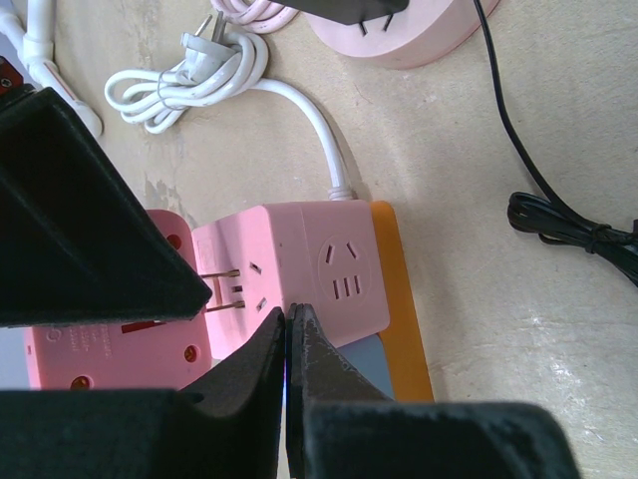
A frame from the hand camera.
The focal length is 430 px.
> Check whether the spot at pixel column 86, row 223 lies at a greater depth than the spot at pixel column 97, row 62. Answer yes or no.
no
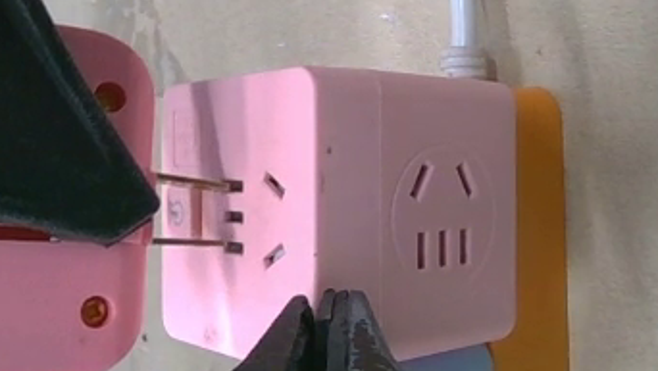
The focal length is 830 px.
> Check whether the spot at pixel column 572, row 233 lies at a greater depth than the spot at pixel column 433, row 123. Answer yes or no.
yes
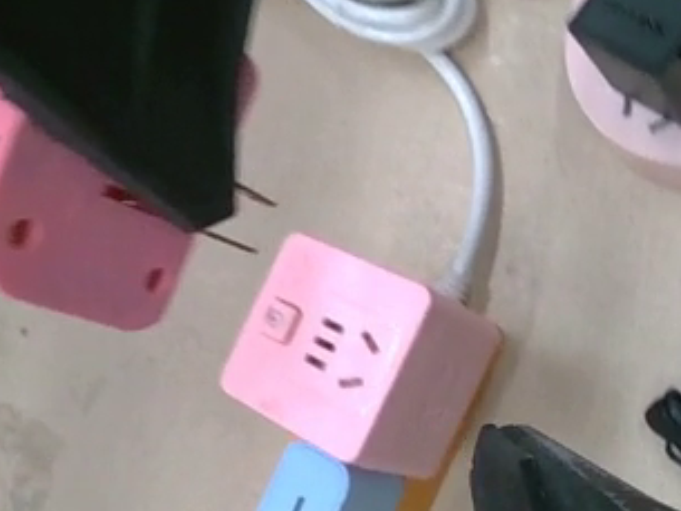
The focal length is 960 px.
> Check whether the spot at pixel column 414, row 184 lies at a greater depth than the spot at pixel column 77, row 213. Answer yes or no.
yes
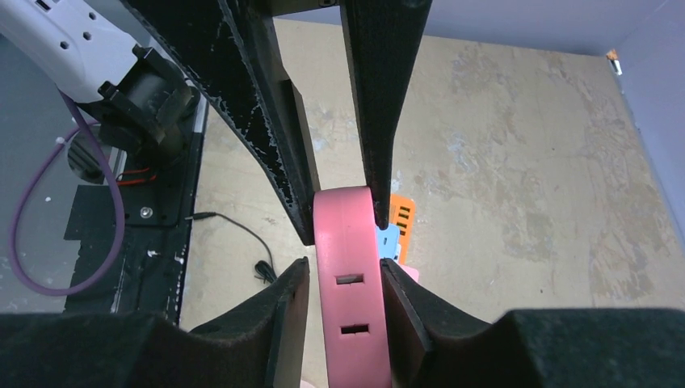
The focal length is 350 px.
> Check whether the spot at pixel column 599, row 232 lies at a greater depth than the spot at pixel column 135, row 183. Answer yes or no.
yes
